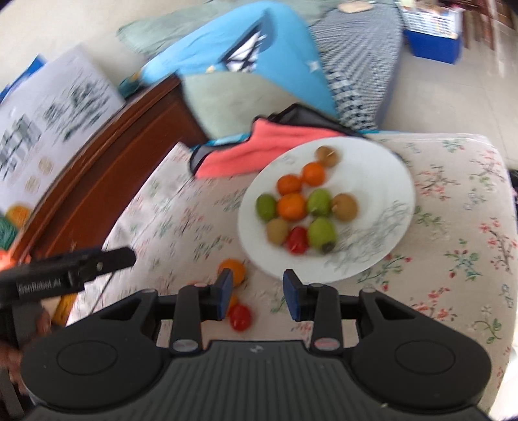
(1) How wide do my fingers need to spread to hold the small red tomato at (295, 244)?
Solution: 2.1 centimeters
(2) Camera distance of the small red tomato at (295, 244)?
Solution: 23.1 centimeters
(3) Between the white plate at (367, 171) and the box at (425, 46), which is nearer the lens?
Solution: the white plate
